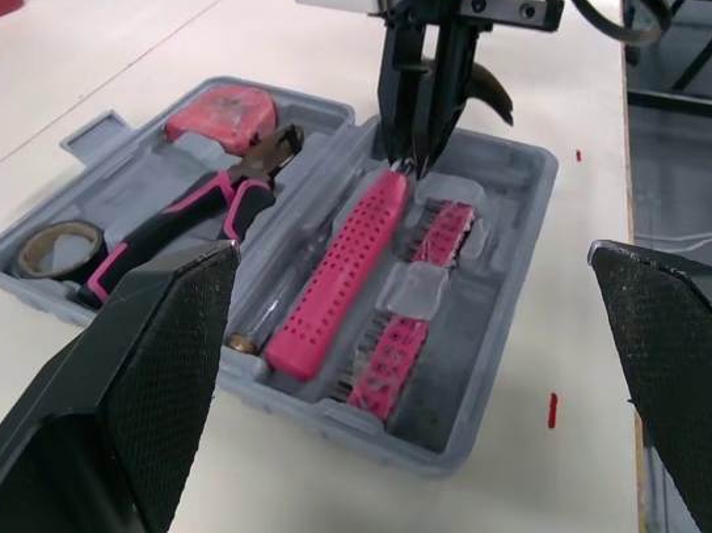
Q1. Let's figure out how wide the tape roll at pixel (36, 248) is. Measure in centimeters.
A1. Around 4.2 cm, I'd say.

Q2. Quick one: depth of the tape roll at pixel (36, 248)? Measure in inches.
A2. Depth: 10.1 in.

